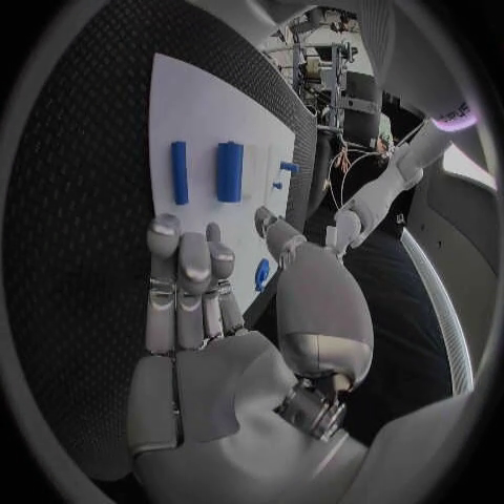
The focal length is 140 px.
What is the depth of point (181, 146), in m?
0.109
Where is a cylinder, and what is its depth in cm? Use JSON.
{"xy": [231, 171], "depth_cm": 15.6}
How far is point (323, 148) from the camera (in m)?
1.123
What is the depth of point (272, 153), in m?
0.265
